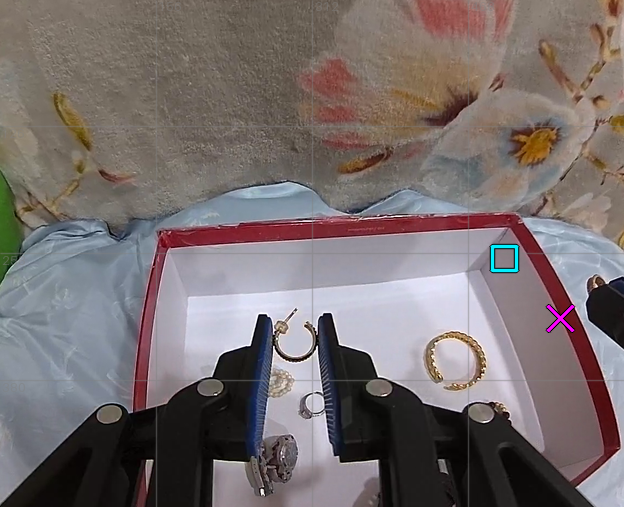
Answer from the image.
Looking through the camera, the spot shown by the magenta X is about twenty-three centimetres away.
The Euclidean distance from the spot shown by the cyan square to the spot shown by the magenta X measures nine centimetres.
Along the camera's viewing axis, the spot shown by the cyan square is thirty-one centimetres out.
